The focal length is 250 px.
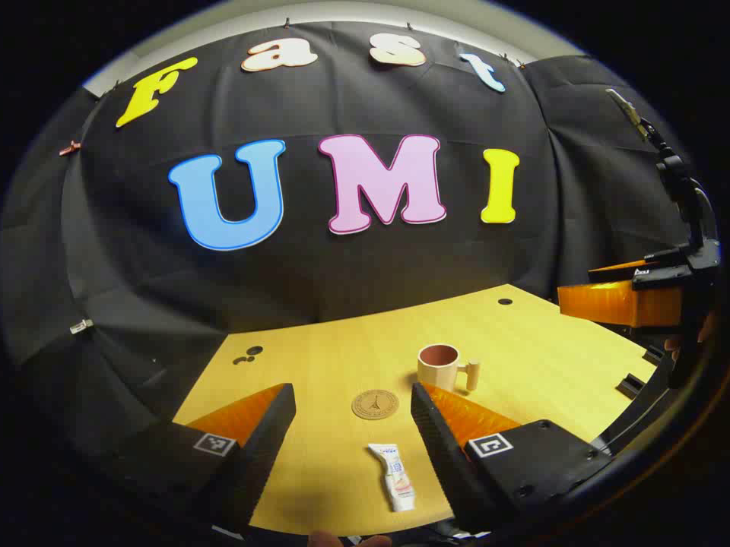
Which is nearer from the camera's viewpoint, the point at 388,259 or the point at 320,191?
the point at 320,191

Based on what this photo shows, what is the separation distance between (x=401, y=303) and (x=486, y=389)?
1.483 feet

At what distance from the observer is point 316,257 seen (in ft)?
2.279

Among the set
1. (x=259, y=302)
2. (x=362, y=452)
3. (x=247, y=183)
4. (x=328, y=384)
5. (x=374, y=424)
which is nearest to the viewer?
(x=362, y=452)

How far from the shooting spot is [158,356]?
1.937 feet

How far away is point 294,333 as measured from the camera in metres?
0.727

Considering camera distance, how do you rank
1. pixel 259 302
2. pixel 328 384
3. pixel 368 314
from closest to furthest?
1. pixel 328 384
2. pixel 259 302
3. pixel 368 314

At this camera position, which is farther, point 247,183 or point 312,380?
point 247,183

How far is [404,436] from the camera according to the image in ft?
1.056

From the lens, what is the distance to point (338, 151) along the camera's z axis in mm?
594

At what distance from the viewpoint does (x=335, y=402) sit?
1.391ft

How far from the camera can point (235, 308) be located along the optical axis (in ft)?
2.267

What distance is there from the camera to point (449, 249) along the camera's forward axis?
76.1 centimetres

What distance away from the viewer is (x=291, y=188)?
608 mm

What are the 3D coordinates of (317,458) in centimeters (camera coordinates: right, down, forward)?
(-7.4, 34.0, 28.1)

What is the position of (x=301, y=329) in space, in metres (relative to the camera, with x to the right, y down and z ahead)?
(-0.205, 0.205, 0.750)

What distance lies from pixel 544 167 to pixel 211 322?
140.0 cm

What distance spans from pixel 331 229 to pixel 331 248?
0.060 meters

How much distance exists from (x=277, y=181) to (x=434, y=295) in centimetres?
65.1

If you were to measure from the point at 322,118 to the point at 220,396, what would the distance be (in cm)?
84.7

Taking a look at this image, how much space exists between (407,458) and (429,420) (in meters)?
0.302

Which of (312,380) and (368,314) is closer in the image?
(312,380)

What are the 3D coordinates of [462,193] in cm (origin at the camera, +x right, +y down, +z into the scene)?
(31.2, -29.1, 69.7)
